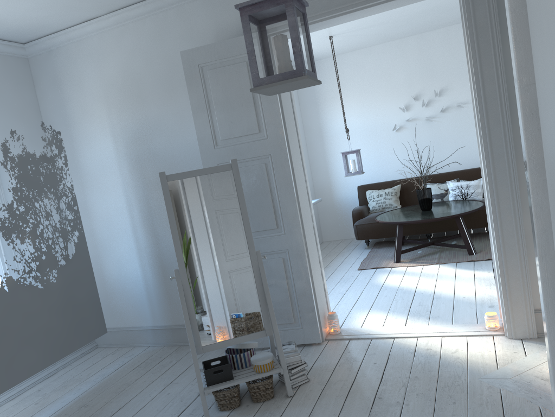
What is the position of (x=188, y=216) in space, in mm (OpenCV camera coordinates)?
(-550, -3, 2965)

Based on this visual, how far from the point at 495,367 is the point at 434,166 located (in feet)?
15.0

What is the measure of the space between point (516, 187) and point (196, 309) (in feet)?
7.03

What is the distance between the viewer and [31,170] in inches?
141

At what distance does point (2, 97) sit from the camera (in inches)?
158

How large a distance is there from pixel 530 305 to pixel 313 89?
5.14 m

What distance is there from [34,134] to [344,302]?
3.22 meters

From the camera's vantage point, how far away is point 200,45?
3686mm

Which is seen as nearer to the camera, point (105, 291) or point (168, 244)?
point (168, 244)

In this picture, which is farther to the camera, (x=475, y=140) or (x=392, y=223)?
(x=475, y=140)

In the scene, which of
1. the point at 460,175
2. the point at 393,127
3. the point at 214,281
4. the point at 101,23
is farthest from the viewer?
the point at 393,127

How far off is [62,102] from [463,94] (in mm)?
5174

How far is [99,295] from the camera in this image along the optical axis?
14.8 feet

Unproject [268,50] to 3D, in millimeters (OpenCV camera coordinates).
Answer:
(-33, -615, 1776)

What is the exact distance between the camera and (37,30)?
3.89 metres

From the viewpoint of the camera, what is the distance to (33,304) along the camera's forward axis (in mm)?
3452

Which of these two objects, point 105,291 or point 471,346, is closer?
point 471,346

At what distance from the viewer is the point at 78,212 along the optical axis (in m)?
3.95

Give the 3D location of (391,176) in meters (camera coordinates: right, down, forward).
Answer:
(1.72, -0.61, 7.25)

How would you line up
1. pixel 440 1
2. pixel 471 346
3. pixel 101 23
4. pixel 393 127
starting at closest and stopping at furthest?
pixel 471 346
pixel 101 23
pixel 440 1
pixel 393 127

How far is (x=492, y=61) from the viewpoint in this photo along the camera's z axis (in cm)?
295

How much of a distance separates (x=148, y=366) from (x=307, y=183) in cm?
195

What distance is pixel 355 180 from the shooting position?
7462mm
